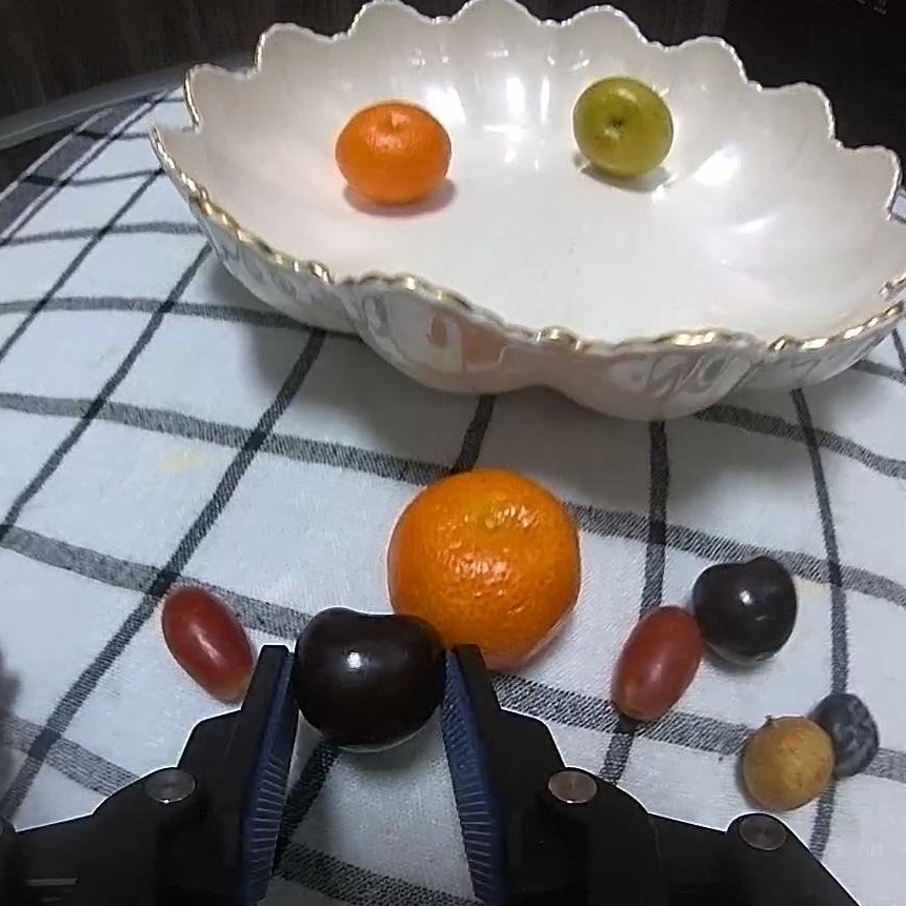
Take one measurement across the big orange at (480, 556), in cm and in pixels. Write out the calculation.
Real size ≈ 4.2 cm
Edges: (406, 508), (568, 613)
Size in pixels = √((568 − 406)² + (613 − 508)²) = 193 px
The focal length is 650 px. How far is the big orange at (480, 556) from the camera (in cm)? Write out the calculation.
Distance = focal length × real size ÷ size in pixels = 650 × 4.2 ÷ 193 = 14.1 cm
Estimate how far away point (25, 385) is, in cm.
21.3
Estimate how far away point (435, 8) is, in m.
0.545
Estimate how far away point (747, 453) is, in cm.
17.9
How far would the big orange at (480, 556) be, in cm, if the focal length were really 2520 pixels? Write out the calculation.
Distance = focal length × real size ÷ size in pixels = 2520 × 4.2 ÷ 193 = 54.8 cm
